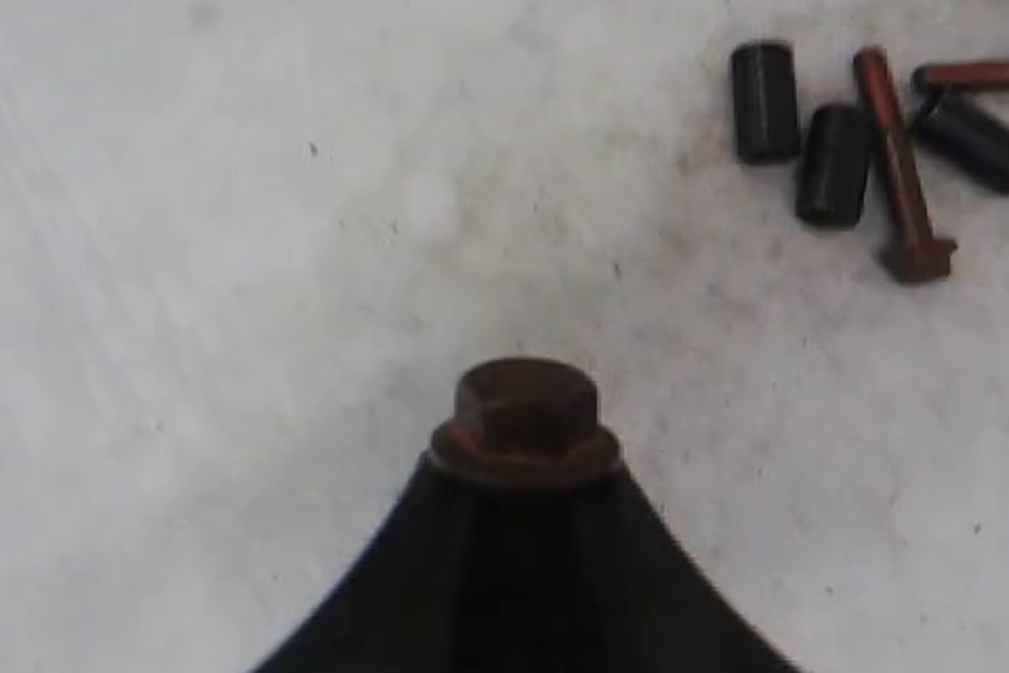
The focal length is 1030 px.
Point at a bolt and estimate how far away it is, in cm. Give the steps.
Pixel: (917, 255)
Opposite edges: (894, 87), (923, 283)
Span in pixels = √((923 - 894)² + (283 - 87)²) = 198 px
Physical span ≈ 6.0 cm
Distance from the camera = focal length · physical span / span in pixels = 1030 · 6.0 / 198 = 31.2 cm
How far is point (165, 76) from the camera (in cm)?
29.5
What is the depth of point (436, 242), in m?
0.288
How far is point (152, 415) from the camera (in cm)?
26.8
